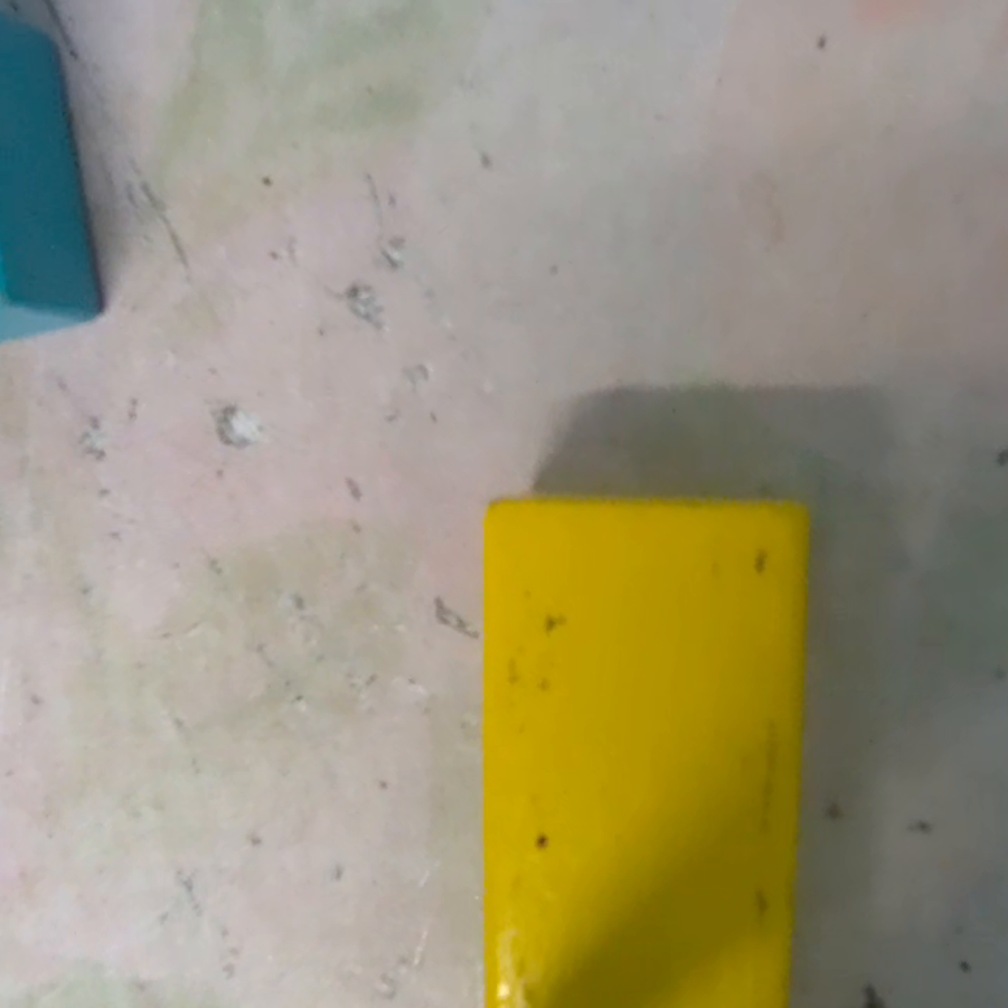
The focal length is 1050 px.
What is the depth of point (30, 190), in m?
0.11
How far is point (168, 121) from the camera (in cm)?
11.7
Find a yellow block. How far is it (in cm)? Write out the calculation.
Position in the image: (646, 601)
Endpoints: (488, 981), (788, 986)
Size in the image = √((788 − 488)² + (986 − 981)²) = 300 px
True size ≈ 2.7 cm
Depth = focal length × true size ÷ size in the image = 1050 × 2.7 ÷ 300 = 9.4 cm
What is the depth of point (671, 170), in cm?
10.7
